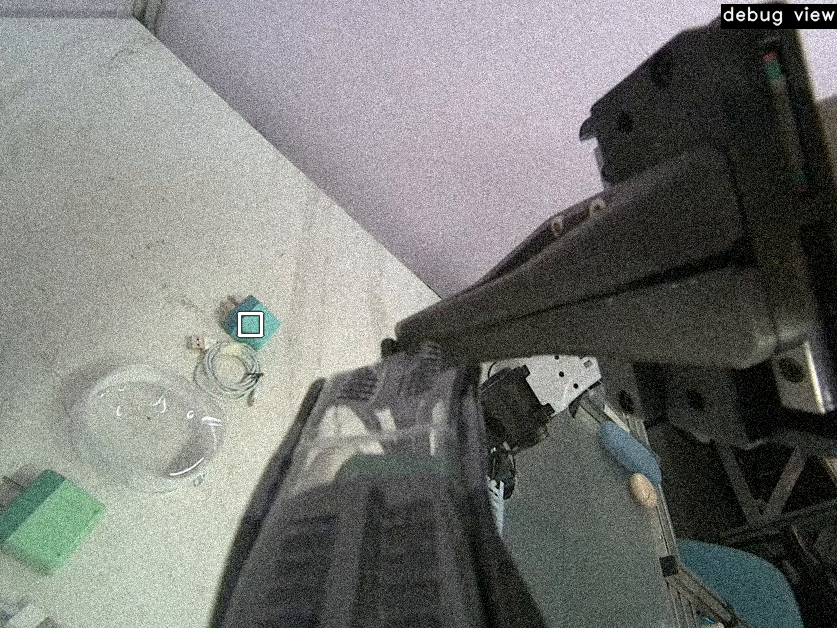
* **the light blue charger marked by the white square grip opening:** 1.9 inches
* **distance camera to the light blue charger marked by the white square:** 16.8 inches
